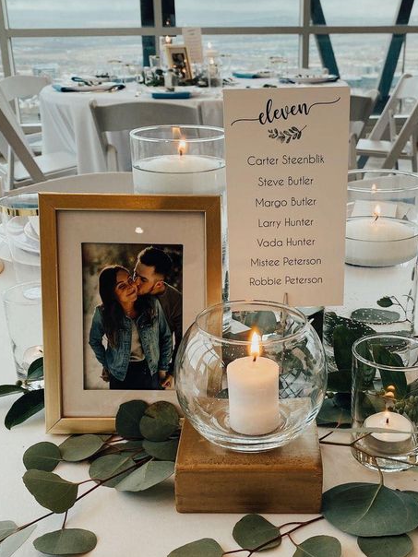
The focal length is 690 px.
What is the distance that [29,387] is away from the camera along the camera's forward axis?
0.71 metres

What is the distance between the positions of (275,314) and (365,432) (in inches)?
4.8

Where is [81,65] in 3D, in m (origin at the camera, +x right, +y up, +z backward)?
(-1.07, 1.79, -6.00)

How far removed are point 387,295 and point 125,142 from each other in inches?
111

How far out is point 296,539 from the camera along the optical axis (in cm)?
50

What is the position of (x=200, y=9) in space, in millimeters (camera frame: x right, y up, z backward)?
(-64, 2320, -6078)

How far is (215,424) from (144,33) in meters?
5.76

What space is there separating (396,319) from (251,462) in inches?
11.2

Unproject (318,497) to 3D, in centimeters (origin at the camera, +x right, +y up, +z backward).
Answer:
(8, -17, -51)

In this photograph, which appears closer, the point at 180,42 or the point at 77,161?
the point at 77,161

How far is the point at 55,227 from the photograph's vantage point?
0.63 meters

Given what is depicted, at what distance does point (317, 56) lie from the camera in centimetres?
605

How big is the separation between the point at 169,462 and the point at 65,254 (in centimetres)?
21

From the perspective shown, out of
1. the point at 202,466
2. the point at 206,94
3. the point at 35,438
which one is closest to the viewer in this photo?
the point at 202,466

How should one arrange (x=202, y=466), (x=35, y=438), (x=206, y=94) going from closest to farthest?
1. (x=202, y=466)
2. (x=35, y=438)
3. (x=206, y=94)

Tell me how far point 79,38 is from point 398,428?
5864 mm

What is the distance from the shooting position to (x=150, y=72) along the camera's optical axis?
400 cm

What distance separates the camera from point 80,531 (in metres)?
0.51

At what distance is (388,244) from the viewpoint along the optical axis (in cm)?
68

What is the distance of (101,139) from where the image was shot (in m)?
2.87

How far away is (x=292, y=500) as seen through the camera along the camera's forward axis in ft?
1.70

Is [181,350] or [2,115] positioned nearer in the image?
[181,350]

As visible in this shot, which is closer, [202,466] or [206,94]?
[202,466]
